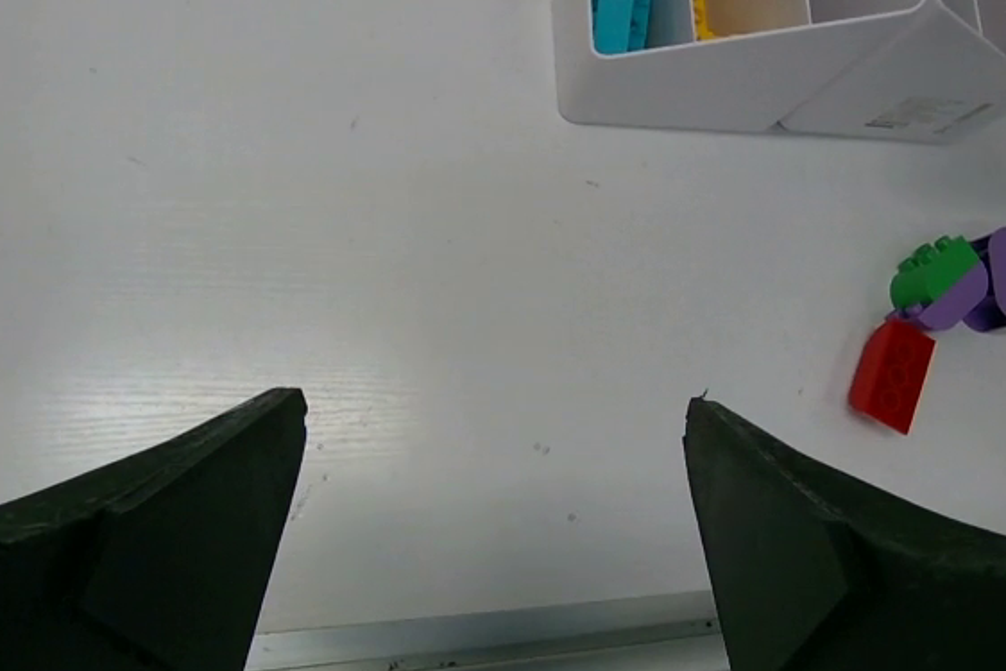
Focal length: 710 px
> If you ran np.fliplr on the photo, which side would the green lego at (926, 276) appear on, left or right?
Left
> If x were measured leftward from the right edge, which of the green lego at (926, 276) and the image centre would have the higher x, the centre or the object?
The centre
